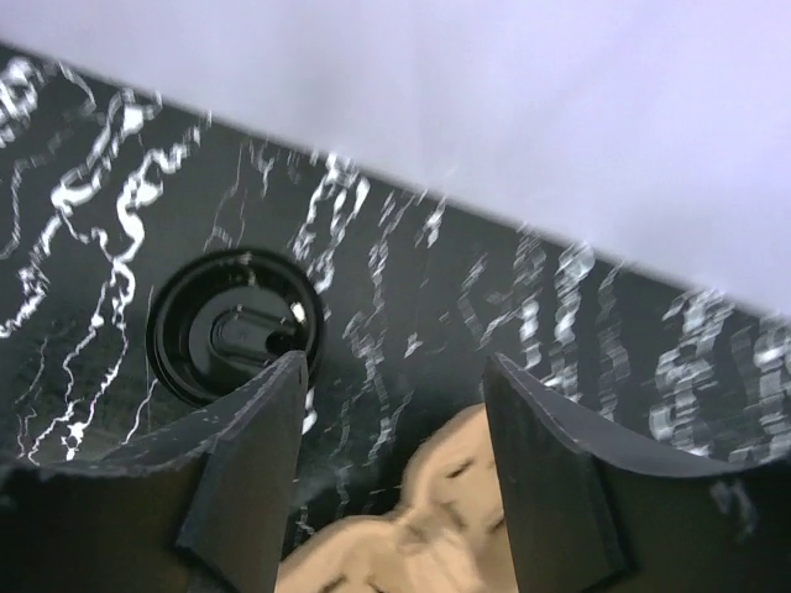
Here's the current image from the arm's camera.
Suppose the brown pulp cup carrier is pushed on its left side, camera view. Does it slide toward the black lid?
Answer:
No
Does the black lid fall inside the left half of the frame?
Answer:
Yes
